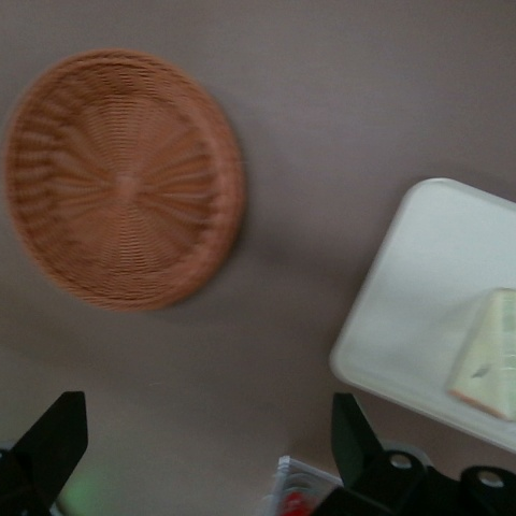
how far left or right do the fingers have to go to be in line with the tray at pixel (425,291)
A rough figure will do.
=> Right by 22 centimetres
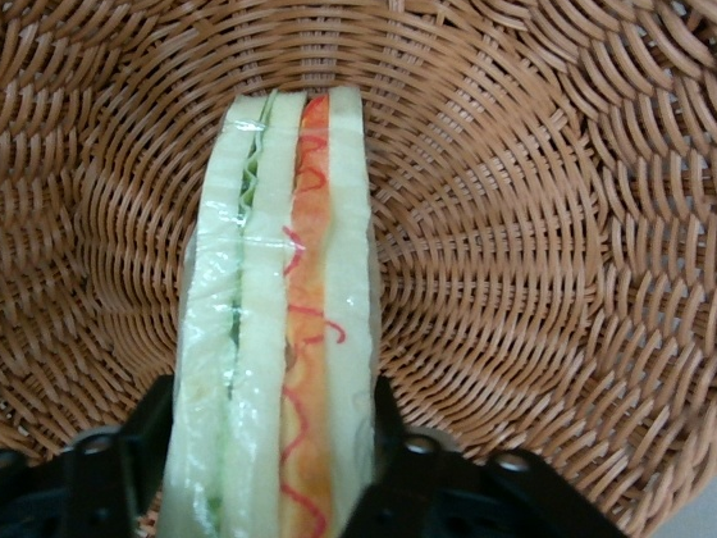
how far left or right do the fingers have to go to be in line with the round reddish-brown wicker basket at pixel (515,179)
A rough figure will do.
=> Right by 9 centimetres
